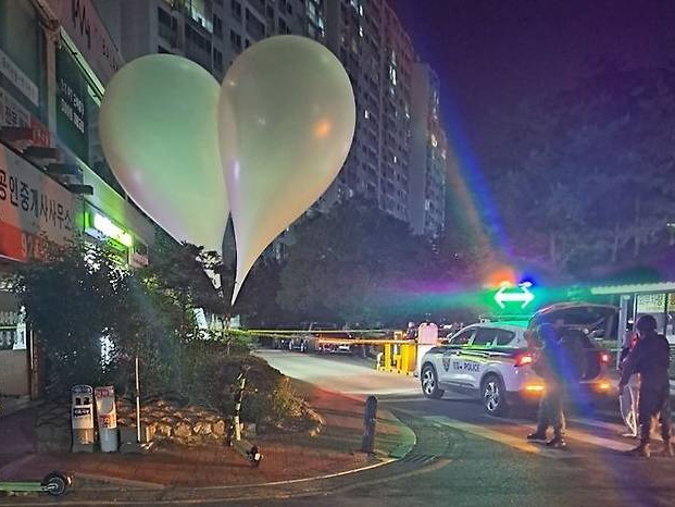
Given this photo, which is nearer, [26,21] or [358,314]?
[26,21]

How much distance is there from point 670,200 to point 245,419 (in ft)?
56.4

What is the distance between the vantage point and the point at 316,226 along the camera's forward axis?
46.7 m

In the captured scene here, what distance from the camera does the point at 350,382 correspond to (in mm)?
18438

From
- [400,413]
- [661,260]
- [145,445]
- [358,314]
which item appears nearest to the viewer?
[145,445]

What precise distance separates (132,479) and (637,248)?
70.8 feet

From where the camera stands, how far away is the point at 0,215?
33.4 ft

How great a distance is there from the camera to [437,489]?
7.35 meters

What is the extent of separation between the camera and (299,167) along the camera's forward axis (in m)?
9.49

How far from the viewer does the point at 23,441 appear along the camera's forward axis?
28.5 ft

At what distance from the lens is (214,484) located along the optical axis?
7163 millimetres

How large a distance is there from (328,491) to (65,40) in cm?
1238

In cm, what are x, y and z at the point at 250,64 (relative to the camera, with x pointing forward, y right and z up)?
(934, -118, 256)

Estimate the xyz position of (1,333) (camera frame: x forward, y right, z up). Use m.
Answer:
(11.04, -5.40, -1.28)

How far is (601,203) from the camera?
23.1 metres

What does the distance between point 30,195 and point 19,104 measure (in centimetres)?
176

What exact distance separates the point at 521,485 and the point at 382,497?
1629 millimetres

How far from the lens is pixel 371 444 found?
8.86 meters

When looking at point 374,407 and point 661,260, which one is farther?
point 661,260

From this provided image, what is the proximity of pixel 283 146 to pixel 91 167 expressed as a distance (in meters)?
11.2

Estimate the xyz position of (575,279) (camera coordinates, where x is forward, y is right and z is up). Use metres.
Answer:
(25.27, 8.75, -0.94)

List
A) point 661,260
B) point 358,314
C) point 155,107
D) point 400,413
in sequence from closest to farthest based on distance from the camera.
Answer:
point 155,107 → point 400,413 → point 661,260 → point 358,314

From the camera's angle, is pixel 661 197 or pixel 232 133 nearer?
pixel 232 133
